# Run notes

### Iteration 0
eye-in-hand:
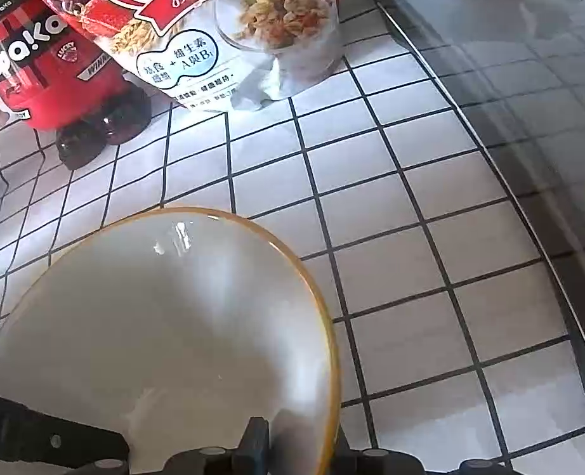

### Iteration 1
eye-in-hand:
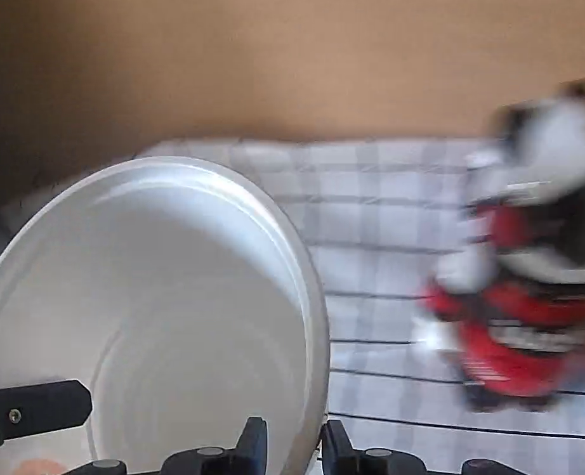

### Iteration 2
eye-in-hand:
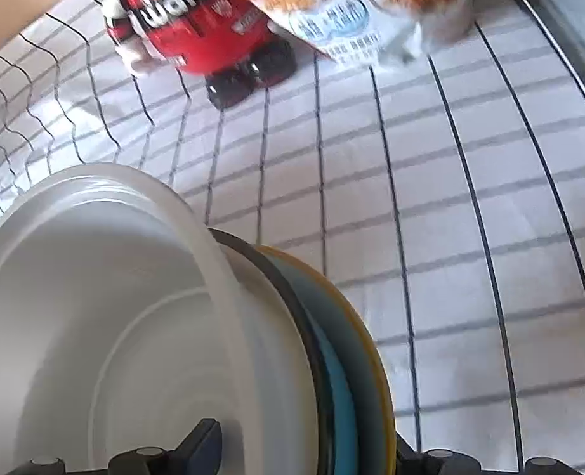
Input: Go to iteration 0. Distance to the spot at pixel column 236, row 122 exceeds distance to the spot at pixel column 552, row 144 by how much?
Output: 7.0 inches farther.
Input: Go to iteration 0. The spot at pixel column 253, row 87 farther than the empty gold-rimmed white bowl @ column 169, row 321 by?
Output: Something like 5.6 inches.
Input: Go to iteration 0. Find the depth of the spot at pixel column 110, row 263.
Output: 6.6 inches from the camera.
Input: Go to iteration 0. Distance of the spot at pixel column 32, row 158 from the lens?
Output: It's roughly 16.1 inches from the lens.
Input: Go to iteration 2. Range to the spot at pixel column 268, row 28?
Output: It's 15.0 inches away.
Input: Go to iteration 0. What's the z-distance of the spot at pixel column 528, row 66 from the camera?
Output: Roughly 5.9 inches.
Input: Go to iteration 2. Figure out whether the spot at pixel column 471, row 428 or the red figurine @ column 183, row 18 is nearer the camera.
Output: Looks like the spot at pixel column 471, row 428.
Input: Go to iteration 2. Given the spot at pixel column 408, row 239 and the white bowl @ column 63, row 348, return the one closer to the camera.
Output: The closer one is the white bowl @ column 63, row 348.
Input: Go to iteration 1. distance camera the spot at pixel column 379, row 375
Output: Roughly 14.6 inches.
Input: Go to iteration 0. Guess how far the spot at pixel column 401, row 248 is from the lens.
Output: It's roughly 8.6 inches from the lens.
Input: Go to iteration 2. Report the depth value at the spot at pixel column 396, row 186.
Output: About 11.4 inches from the camera.
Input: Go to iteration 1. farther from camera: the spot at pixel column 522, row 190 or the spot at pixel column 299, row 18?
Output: That's the spot at pixel column 299, row 18.
